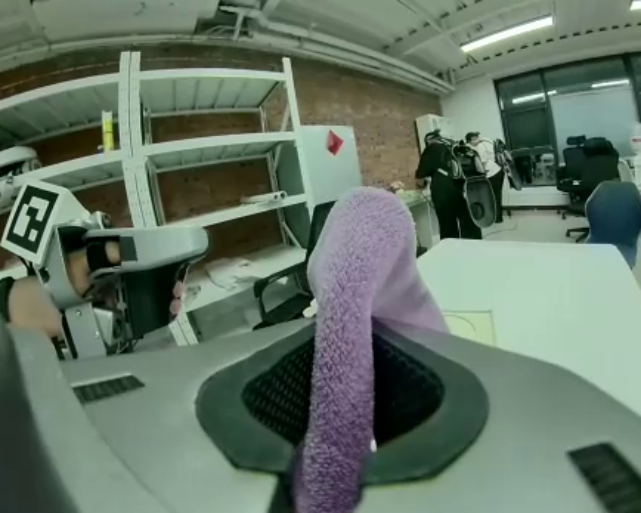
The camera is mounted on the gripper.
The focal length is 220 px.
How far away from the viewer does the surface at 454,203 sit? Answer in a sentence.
Measured from the camera, the surface at 454,203 is 1803 mm away.
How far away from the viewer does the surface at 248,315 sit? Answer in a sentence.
Measured from the camera, the surface at 248,315 is 1833 mm away.
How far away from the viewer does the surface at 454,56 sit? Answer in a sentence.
Measured from the camera, the surface at 454,56 is 2444 mm away.
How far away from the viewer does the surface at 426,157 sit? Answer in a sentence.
Measured from the camera, the surface at 426,157 is 1844 mm away.
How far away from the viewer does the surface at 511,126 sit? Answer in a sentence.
Measured from the camera, the surface at 511,126 is 2844 mm away.
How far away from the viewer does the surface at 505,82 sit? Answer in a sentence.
Measured from the camera, the surface at 505,82 is 2534 mm away.
